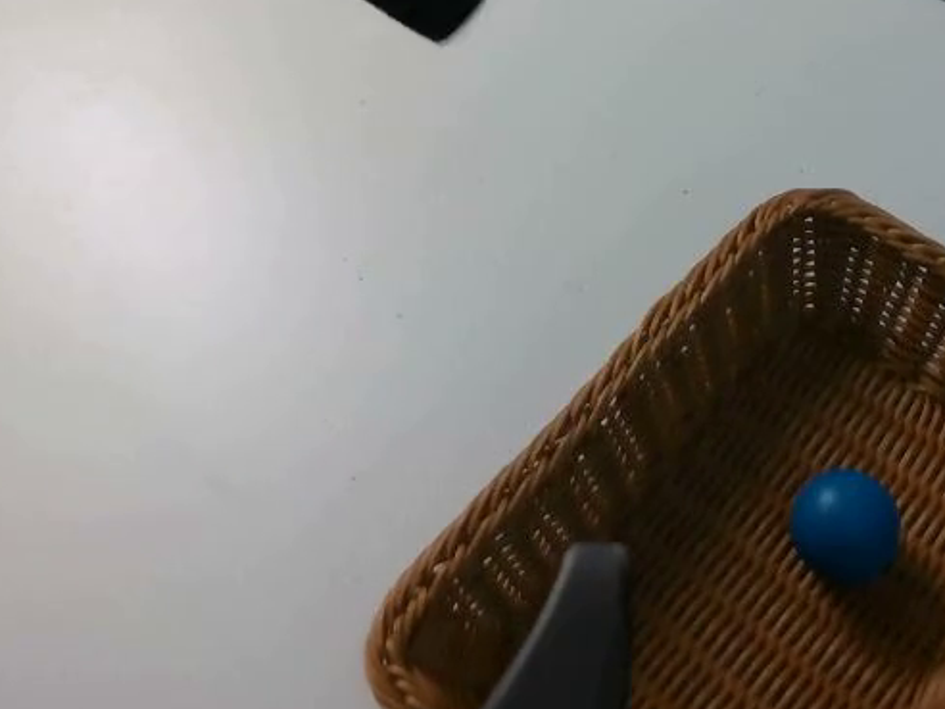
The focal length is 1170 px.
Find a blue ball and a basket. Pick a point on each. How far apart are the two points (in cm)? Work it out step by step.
Blue ball: at (846, 519), depth ~ 46.3 cm
Basket: at (828, 339), depth ~ 55.9 cm
Offset across the image ~ 7.0 cm
Depth offset = 55.9 - 46.3 = 9.6 cm
Distance = sqrt(offset across the image**2 + depth offset**2) = sqrt(7.0**2 + 9.6**2) = 11.9 cm
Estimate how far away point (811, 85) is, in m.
0.671
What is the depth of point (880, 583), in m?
0.488
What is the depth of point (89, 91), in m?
0.662
